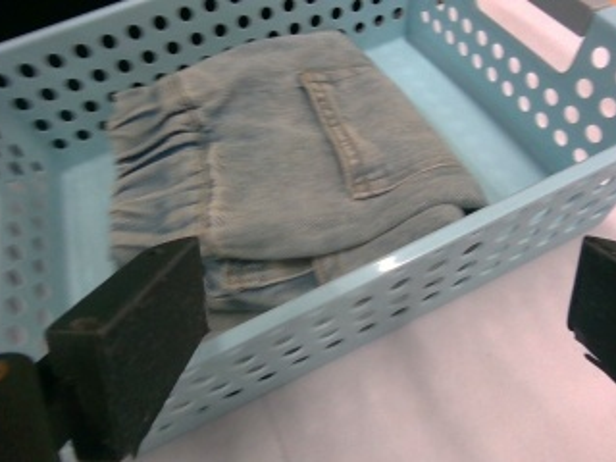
[request] How much distance separates the camera from the spot at (95, 416)?
[A] 136 mm [B] 93 mm [C] 64 mm [D] 198 mm
[reply] [C] 64 mm
[request] How much more remote from the camera is the spot at (464, 66) than the spot at (231, 316)?
[A] 351 mm [B] 165 mm [C] 748 mm [D] 77 mm
[reply] [D] 77 mm
[request] I want the one farther from the camera, the spot at (199, 256) or the spot at (366, 122).
[A] the spot at (199, 256) [B] the spot at (366, 122)
[reply] [B] the spot at (366, 122)
[request] What's the distance to the spot at (353, 185) from the camera position?
[A] 334 mm [B] 184 mm
[reply] [B] 184 mm
[request] What is the depth value of the spot at (268, 110)?
[A] 109 mm [B] 216 mm
[reply] [B] 216 mm
